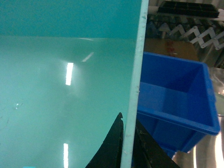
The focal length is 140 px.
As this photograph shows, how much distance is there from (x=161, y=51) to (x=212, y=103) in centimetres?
70.3

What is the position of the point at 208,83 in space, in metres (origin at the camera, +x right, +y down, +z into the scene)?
(0.324, -0.013, 0.475)

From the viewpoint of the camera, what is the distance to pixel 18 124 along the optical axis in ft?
0.558

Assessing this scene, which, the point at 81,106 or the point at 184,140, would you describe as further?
the point at 184,140

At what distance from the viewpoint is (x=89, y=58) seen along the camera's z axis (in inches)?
7.13

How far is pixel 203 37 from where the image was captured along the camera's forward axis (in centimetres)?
112.0

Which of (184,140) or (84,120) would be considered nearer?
(84,120)

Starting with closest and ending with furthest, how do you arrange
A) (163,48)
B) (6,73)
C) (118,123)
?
(118,123)
(6,73)
(163,48)

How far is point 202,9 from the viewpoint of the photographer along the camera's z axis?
1.171m

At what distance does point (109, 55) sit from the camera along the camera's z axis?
177 millimetres

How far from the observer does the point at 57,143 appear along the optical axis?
0.156 metres

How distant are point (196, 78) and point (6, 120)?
652 mm

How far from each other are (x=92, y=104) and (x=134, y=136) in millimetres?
92

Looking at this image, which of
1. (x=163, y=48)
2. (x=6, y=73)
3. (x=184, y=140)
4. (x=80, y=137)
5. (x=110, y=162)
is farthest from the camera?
(x=163, y=48)

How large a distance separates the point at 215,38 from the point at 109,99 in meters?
1.288

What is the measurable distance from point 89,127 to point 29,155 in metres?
0.073

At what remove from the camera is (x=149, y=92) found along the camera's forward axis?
2.270ft

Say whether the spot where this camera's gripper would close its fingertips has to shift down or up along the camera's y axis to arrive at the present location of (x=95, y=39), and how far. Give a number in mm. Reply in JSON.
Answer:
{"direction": "up", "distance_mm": 86}

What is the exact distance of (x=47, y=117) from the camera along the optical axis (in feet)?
0.550

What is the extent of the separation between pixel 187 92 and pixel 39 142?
0.666 m

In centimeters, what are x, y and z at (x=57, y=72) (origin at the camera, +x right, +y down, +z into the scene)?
(-7.4, -1.8, 18.3)

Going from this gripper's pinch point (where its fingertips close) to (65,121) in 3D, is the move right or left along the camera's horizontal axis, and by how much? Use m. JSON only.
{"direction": "left", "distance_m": 0.064}

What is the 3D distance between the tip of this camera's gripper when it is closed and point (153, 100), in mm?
583

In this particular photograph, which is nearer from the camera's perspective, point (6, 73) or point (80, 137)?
point (80, 137)

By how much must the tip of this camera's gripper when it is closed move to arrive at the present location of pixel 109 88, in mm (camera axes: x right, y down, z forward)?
(-14, -22, 64)

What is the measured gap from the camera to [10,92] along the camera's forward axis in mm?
185

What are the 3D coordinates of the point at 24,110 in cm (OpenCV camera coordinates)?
(-11.0, 2.9, 17.5)
